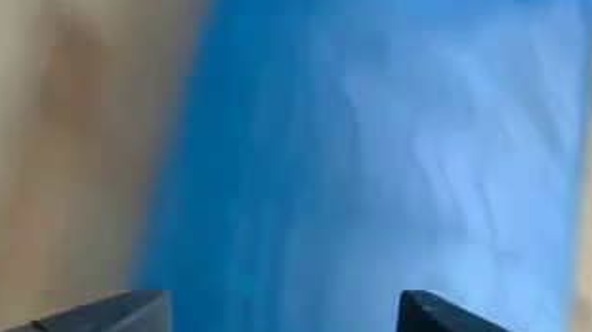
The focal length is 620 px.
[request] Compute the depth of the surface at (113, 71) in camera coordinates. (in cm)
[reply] 13.3 cm
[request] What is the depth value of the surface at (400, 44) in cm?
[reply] 18.4 cm
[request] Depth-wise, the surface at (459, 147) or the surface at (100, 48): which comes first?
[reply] the surface at (100, 48)
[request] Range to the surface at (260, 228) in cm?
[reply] 14.9 cm
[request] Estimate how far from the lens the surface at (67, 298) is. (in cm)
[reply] 12.0 cm
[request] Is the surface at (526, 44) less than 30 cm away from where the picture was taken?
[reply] yes
